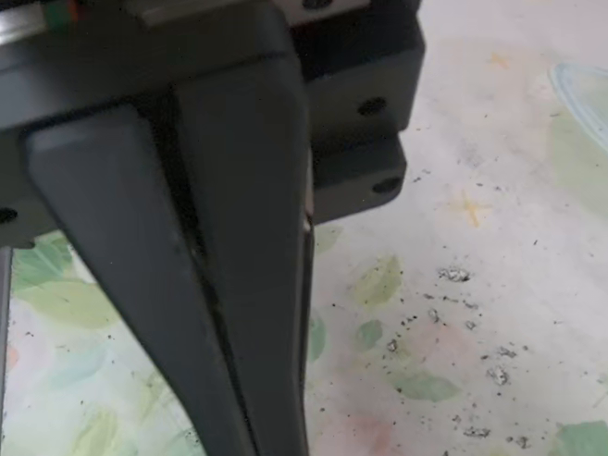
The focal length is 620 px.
From the viewpoint of this photo, the point at [475, 99] is 501 mm away.
The distance from the camera to the point at [300, 46] is 130 mm.
The 3D distance between the point at [475, 99] and the point at [300, 46] comes to 397 mm.
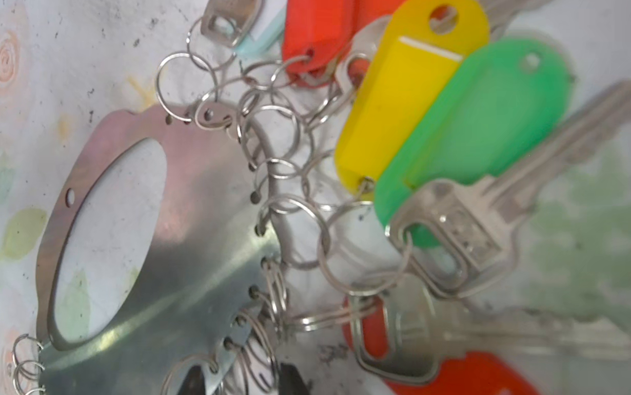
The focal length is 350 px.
From the viewpoint of this photo, the point at [259, 239] is 111 mm away.
The distance from the camera to the point at [159, 123] is 128 mm.
The 3D distance between the point at [259, 239] and the point at [449, 309] comes to 54 mm.
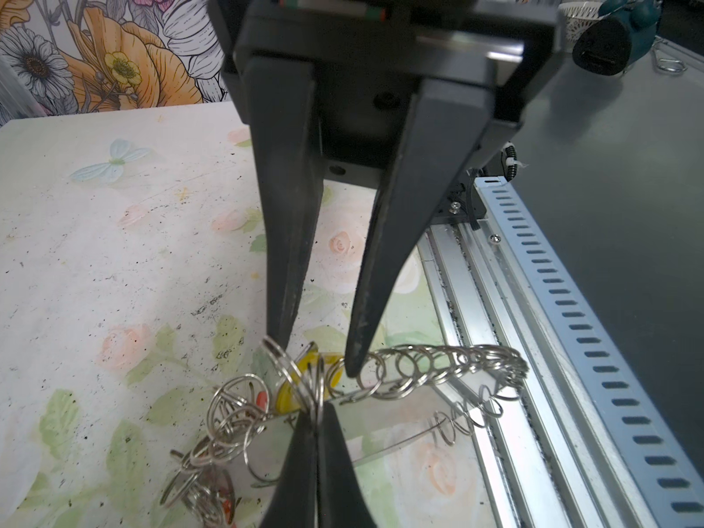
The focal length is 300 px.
From the viewpoint of this photo, the point at [262, 60] is 74 mm away.
The distance from the camera to the point at [196, 386] is 231 mm.
The 3D distance between the point at [262, 60] and the point at [46, 488] comes to 295 mm.
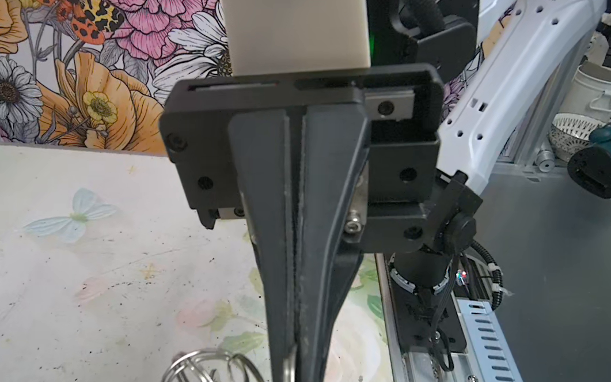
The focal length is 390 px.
From the viewpoint of this photo, the point at [331, 162] is 114 mm away.
The distance from the camera to the point at [79, 235] is 513 mm.
The 3D distance between the point at [460, 365] and the point at [319, 98] comes to 366 mm.
